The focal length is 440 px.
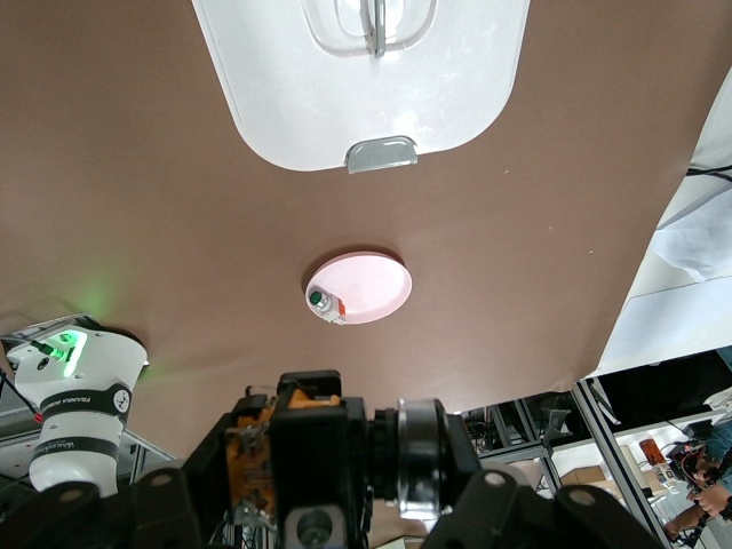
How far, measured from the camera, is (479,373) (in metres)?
1.102

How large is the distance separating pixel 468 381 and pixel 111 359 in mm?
797

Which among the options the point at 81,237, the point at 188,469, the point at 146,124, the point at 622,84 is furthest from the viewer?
the point at 81,237

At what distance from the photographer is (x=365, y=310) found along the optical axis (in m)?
0.821

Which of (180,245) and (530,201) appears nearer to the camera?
(180,245)

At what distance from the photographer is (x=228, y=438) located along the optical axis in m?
0.135

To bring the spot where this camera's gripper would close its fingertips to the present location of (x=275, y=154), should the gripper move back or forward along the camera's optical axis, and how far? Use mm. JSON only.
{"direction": "forward", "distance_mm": 217}

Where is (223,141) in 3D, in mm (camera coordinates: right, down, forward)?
(-174, -165, 526)

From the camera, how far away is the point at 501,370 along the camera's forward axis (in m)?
1.111

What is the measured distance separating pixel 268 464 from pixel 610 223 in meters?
0.775

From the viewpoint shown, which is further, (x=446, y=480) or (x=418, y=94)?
(x=418, y=94)

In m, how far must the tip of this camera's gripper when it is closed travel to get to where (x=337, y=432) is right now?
0.047

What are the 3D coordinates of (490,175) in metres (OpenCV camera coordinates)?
(0.171, -0.148, 0.629)

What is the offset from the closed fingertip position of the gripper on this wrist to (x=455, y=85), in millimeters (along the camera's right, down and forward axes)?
(80, -220, 195)

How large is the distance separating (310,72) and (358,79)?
0.037 metres

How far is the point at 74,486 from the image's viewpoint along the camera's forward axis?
104 millimetres

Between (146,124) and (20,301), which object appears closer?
(146,124)

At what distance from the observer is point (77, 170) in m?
0.526

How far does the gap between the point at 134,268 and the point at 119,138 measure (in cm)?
22.0

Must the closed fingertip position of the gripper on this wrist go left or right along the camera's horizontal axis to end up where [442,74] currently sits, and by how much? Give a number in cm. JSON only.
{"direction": "right", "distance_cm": 6.8}

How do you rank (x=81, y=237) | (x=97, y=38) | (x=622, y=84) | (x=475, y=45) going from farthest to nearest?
(x=81, y=237) > (x=622, y=84) > (x=97, y=38) > (x=475, y=45)

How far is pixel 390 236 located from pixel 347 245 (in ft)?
0.226

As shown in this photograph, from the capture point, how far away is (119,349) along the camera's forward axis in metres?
0.744

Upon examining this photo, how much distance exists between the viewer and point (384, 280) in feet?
2.499

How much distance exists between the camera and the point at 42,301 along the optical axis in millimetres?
680

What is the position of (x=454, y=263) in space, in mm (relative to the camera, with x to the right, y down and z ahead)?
(147, -27, 767)

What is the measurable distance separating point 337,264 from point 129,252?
0.305 metres
